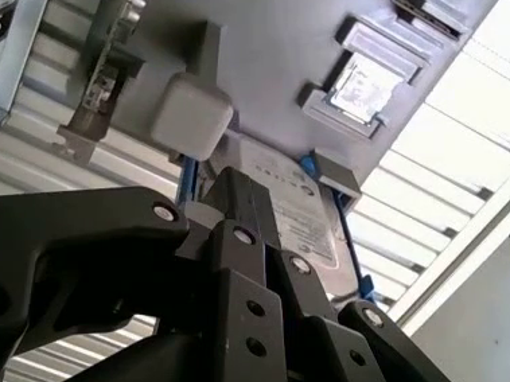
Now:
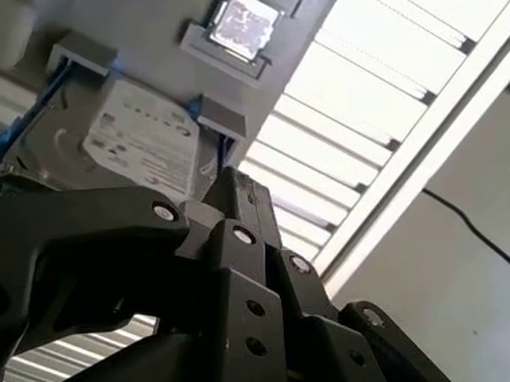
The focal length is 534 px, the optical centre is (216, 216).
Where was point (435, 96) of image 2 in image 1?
out of view
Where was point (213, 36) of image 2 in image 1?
[333, 100]
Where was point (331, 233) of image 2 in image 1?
[419, 274]
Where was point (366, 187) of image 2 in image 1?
[456, 233]
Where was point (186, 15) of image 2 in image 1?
[306, 79]
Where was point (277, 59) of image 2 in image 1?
[390, 120]
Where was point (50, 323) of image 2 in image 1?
on the gripper
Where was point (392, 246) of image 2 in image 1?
hidden
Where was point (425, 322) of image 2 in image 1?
[448, 332]
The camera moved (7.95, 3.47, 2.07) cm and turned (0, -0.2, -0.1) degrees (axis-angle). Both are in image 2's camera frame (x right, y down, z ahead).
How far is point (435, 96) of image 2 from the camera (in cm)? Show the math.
Same point in image 1: out of view, so can't triangulate
Estimated depth ≈ 36.1 cm
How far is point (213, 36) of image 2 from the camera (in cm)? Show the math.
Same point in image 1: (333, 100)
Lens distortion: small
Corrected for the turn = (333, 100) rotated by (0, 0.2, 0.1) degrees = (335, 100)
Disparity in x = 335 - 213 = 122 px
Pixels from centre = 335 - 216 = 119 px
Depth = (focal length × move right - pixels from centre × move ahead) / disparity = (534 × 7.95 - 119 × 2.07) / 122 = (4245.3 - 246.33) / 122 = 3998.97 / 122 = 32.8 cm
